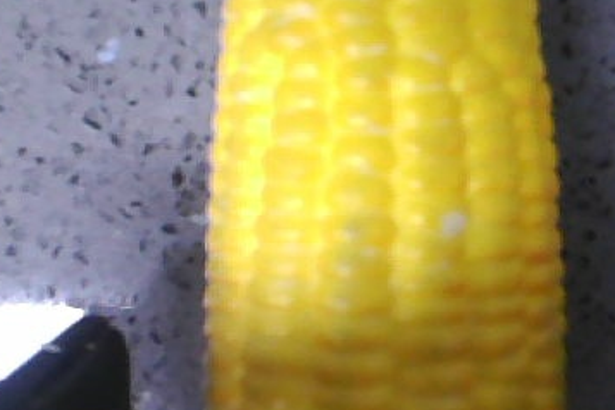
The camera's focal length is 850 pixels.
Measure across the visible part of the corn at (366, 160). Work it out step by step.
Physical size ≈ 4.2 cm
Opposite edges: (212, 160), (555, 160)
Size in the image = 555 - 212 = 343 px
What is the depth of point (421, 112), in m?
0.095
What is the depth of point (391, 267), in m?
0.093
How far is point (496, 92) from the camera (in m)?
0.098
